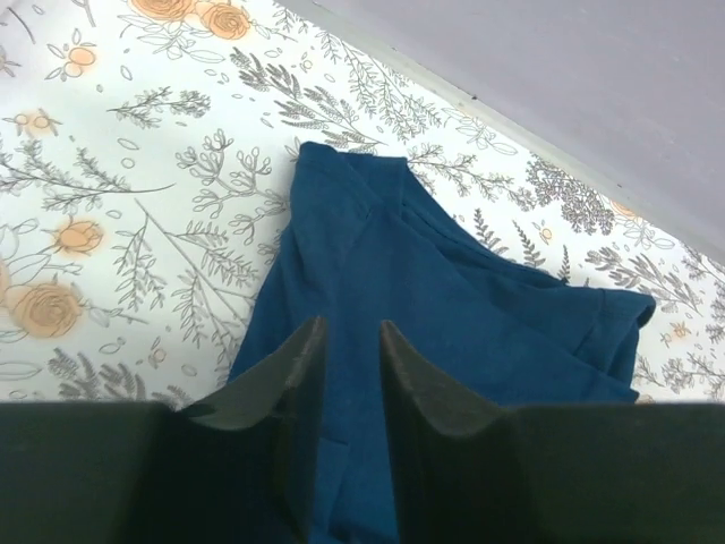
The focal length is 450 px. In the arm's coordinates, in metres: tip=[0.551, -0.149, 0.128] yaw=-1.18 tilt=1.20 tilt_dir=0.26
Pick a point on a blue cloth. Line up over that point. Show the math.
Blue cloth: at (370, 252)
Going straight down, the gripper lands at: (291, 361)
Offset right in the picture ≈ 0.041 m
Offset up in the picture ≈ 0.062 m
Picture right, in the arm's axes = (cos(yaw), sin(yaw)) = (cos(-1.18), sin(-1.18)) = (0.381, -0.925)
Picture up, in the arm's axes = (-sin(yaw), cos(yaw)) = (0.925, 0.381)
Move = offset right × picture right + offset up × picture up = 0.041 × (0.381, -0.925) + 0.062 × (0.925, 0.381) = (0.073, -0.014) m
Target = tip + move = (0.551, -0.149) + (0.073, -0.014) = (0.624, -0.163) m
Length of the move = √(0.073² + (-0.014)²) = 0.074 m
Lined up before the move (within 0.02 m)? 0.074 ≥ 0.02, so no
